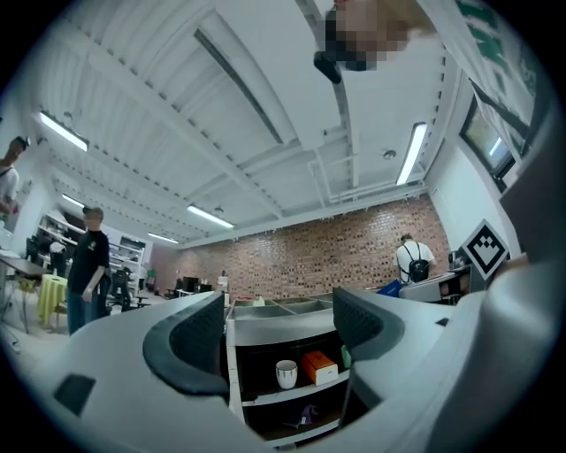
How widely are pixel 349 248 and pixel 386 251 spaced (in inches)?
28.88

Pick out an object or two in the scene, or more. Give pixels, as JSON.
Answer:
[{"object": "orange box", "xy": [319, 366]}, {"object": "white cup", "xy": [286, 373]}]

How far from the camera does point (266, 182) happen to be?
98.85 inches

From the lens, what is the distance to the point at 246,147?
1752 mm

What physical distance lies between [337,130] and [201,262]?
546.8 centimetres

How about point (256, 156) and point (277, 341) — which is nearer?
point (277, 341)

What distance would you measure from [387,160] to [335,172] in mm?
1016

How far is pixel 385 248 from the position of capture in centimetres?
216.7

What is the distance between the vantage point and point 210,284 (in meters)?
3.889

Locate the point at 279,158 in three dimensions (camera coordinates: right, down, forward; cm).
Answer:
(-0.7, -103.7, 197.6)

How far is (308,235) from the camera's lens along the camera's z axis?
302.0cm

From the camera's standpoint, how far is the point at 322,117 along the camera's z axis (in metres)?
1.091

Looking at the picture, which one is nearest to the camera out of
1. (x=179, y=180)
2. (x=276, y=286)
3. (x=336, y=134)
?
(x=336, y=134)

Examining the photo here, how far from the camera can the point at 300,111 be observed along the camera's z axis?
1038 millimetres

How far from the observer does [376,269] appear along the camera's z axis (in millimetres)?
2115

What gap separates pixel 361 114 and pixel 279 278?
3.332 metres

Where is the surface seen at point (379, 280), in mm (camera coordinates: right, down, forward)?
(1826, 1038, 2010)

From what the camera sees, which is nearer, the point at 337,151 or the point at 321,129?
the point at 321,129
